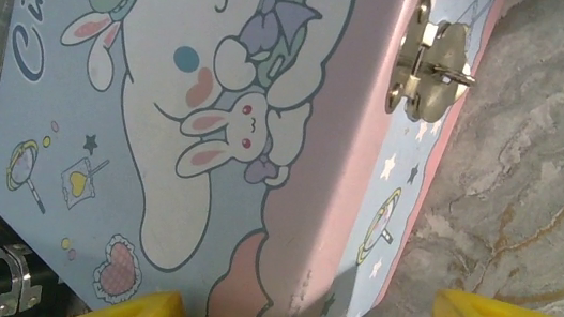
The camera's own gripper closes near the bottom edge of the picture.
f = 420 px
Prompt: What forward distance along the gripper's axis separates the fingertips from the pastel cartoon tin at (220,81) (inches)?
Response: The pastel cartoon tin at (220,81) is 0.6 inches ahead.

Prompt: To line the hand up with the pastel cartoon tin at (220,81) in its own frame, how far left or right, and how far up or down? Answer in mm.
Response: In the tool frame, pointing the fingers straight at the pastel cartoon tin at (220,81) calls for a shift of 18 millimetres left and 48 millimetres up.

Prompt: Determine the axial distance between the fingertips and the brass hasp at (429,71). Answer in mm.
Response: The brass hasp at (429,71): 17 millimetres.

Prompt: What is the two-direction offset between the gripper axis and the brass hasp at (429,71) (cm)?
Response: To line the gripper up with the brass hasp at (429,71) in its own frame, it should move 2.5 centimetres right and 5.0 centimetres up.

